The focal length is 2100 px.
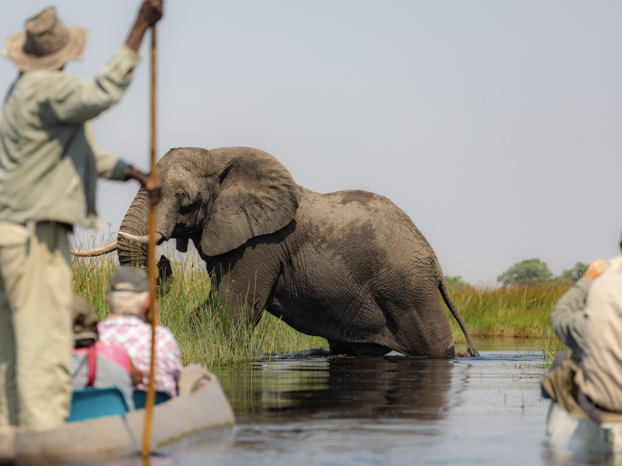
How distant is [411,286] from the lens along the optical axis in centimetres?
2801

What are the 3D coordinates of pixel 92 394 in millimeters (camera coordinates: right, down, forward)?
(-1214, 893, 11668)

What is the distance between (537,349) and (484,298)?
14.8 meters

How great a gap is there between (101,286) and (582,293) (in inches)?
480

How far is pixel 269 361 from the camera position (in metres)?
25.6

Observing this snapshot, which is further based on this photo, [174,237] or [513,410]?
[174,237]

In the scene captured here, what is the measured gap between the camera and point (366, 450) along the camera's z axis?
12.0m

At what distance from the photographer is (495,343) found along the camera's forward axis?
124 ft

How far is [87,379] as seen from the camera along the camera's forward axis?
38.8ft

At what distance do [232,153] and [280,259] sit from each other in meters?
1.65

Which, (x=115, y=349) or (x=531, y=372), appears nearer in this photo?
(x=115, y=349)

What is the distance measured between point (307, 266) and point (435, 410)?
11.4 m

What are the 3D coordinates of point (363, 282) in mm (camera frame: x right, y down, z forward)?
(690, 652, 27748)

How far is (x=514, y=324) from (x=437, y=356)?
52.3ft

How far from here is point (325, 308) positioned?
27656 millimetres

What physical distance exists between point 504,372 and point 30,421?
1219 centimetres

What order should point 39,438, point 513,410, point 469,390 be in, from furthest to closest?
point 469,390 → point 513,410 → point 39,438

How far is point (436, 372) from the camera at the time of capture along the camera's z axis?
23.2 meters

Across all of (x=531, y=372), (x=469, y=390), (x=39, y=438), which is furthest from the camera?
(x=531, y=372)

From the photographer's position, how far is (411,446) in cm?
1226

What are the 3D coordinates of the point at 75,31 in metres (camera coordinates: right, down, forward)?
(-1.32, -1.13, 11.81)

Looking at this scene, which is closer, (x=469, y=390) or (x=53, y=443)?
(x=53, y=443)

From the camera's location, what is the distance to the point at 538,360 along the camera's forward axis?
2630cm
